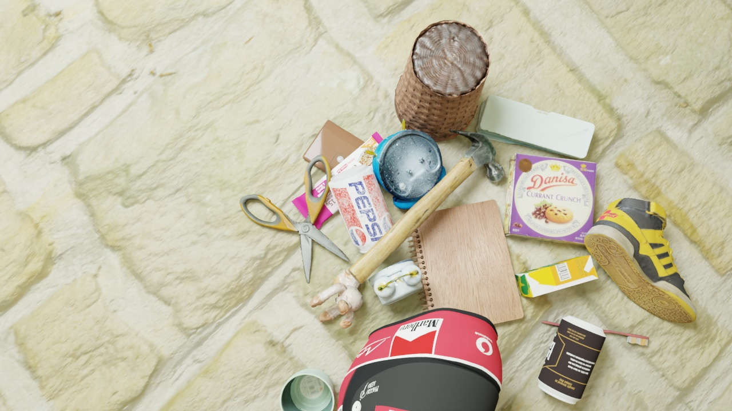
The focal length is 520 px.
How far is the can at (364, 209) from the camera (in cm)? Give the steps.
Edge pixels: (343, 170), (375, 243)
Physical size parallel to the image plane ≈ 13.4 cm
Size in the image = √((375 − 343)² + (243 − 170)²) = 80 px
Distance = focal length × physical size ÷ size in the image = 520 × 13.4 ÷ 80 = 87.1 cm
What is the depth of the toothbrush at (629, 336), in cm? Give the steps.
Edge pixels: (540, 321), (649, 341)
Physical size parallel to the image plane ≈ 19.0 cm
Size in the image = √((649 − 540)² + (341 − 321)²) = 111 px
Distance = focal length × physical size ÷ size in the image = 520 × 19.0 ÷ 111 = 89.0 cm
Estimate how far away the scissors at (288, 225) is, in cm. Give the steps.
Edge pixels: (258, 194), (307, 283)
Physical size parallel to the image plane ≈ 17.7 cm
Size in the image = √((307 − 258)² + (283 − 194)²) = 102 px
Distance = focal length × physical size ÷ size in the image = 520 × 17.7 ÷ 102 = 90.2 cm
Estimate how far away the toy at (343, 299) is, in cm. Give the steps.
Edge pixels: (319, 319), (360, 283)
Physical size parallel to the image plane ≈ 9.2 cm
Size in the image = √((360 − 319)² + (319 − 283)²) = 55 px
Distance = focal length × physical size ÷ size in the image = 520 × 9.2 ÷ 55 = 87.0 cm
